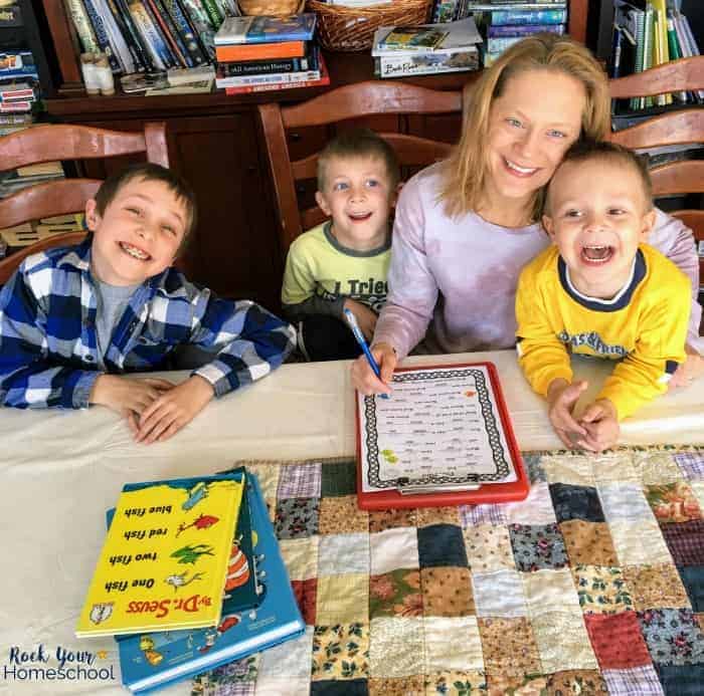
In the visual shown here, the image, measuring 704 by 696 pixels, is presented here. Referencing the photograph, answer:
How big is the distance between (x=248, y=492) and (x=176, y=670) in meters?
0.24

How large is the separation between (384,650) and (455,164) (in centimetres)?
89

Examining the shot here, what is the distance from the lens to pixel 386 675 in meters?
0.68

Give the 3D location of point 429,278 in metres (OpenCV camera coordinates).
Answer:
(0.16, -0.14, 1.39)

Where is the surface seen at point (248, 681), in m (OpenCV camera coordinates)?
(-0.10, 0.33, 0.69)

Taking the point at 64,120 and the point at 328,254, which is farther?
the point at 64,120

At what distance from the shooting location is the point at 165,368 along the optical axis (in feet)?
4.36

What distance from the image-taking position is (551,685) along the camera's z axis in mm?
657

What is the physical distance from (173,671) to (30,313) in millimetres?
739

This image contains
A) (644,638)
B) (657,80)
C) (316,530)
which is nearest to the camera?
(644,638)

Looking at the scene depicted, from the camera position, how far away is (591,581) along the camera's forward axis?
2.46ft

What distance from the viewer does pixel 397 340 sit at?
1.23 m

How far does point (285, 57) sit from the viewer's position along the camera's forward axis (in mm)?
1967

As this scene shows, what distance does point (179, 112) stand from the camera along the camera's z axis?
2.09 meters

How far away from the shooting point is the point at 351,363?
1.12 m

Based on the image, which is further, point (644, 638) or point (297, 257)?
point (297, 257)

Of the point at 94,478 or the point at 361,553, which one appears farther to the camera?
the point at 94,478

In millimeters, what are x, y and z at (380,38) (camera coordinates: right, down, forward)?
(82, -891, 2002)

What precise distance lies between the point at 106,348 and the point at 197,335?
168mm

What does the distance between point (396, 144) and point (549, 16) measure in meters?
0.78

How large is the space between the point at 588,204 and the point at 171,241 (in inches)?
27.7

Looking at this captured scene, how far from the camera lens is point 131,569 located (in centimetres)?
77

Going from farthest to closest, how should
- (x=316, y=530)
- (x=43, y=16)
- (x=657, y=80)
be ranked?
(x=43, y=16)
(x=657, y=80)
(x=316, y=530)
